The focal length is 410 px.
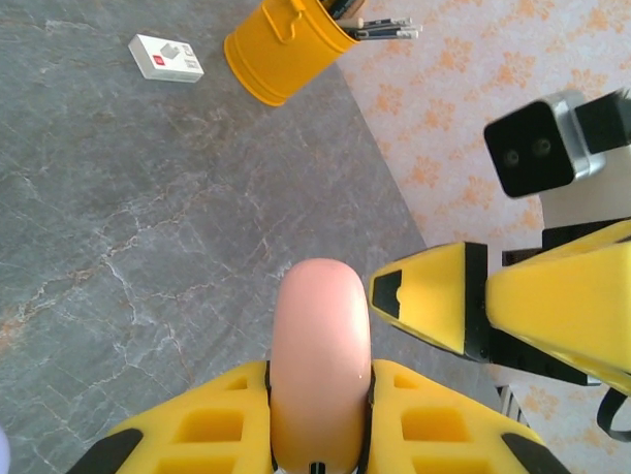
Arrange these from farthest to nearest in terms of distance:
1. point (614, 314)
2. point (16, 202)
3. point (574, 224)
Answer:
point (16, 202) > point (574, 224) > point (614, 314)

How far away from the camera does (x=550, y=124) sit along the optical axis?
0.178 metres

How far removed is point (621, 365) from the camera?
10.3 centimetres

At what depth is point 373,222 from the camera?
1.741 ft

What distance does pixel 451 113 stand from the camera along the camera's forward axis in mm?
648

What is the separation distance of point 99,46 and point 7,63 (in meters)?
0.073

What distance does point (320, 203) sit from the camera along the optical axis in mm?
449

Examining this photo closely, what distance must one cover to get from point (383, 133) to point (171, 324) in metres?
0.558

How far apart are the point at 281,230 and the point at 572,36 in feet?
1.632

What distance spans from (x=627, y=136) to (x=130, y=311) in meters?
0.260

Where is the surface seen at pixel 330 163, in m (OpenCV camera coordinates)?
(0.019, -0.091, 0.505)

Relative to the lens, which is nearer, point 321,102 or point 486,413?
point 486,413

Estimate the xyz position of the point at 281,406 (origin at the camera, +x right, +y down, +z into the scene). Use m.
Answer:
(-0.006, 0.031, 0.074)

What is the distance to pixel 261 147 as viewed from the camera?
1.327 feet

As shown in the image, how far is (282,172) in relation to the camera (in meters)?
0.415

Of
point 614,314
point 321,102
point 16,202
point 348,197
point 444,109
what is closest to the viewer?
point 614,314

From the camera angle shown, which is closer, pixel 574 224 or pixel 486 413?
pixel 486 413

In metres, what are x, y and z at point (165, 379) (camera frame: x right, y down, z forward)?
(-0.087, 0.083, 0.236)

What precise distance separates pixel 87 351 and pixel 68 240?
0.063 meters

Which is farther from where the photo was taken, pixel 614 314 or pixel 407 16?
pixel 407 16

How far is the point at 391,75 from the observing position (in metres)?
0.686

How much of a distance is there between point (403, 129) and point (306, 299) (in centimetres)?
66.3

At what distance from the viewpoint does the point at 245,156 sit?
14.93 inches
